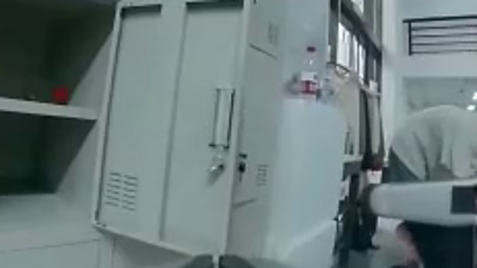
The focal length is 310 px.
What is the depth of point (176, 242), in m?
0.476
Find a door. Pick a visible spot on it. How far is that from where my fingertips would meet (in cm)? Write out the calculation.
Where the fingertips would meet: at (232, 245), depth ≈ 11.0 cm
Door: at (186, 118), depth ≈ 49.5 cm
Ahead = object depth − fingertip depth = 49.5 − 11.0 = 38.5 cm
Right of the fingertips ≈ -4.6 cm
Down from the fingertips ≈ -2.8 cm
Distance = √(ahead² + right² + down²) = √(38.5² + (-4.6)² + (-2.8)²) = 38.9 cm
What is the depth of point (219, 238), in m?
0.442
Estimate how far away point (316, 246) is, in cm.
112.1
